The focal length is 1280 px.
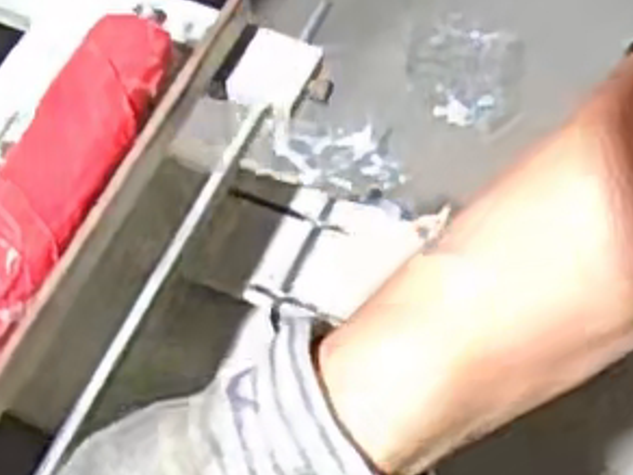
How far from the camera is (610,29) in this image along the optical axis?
5.274 ft

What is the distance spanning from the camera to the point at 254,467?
0.320m

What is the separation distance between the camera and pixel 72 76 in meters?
0.392

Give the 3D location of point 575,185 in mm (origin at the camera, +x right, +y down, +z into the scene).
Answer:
(65, -13, 339)

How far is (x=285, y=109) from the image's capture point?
0.437 meters

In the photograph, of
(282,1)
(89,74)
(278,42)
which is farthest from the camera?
(282,1)

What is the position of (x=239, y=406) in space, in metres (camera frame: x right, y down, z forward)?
(-0.020, 0.044, 0.330)

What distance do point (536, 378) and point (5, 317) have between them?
14.5 centimetres

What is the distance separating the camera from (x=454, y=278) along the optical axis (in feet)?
1.113

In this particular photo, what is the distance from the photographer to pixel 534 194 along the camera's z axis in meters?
0.339

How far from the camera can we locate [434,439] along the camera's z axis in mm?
341

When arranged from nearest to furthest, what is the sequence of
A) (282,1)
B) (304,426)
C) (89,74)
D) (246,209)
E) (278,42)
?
(304,426), (89,74), (278,42), (246,209), (282,1)

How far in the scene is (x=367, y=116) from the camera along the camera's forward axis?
4.825 feet

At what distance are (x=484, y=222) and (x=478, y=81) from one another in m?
1.228

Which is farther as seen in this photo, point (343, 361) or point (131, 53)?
point (131, 53)

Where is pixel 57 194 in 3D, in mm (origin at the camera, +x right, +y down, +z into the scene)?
(-77, -13, 373)

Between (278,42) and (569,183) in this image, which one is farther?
(278,42)

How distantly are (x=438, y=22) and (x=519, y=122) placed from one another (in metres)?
0.167

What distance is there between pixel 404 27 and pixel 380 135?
16.6 centimetres

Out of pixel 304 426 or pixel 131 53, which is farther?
pixel 131 53

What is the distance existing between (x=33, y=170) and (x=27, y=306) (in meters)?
0.044

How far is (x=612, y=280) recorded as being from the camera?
0.342 metres

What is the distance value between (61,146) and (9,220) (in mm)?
30
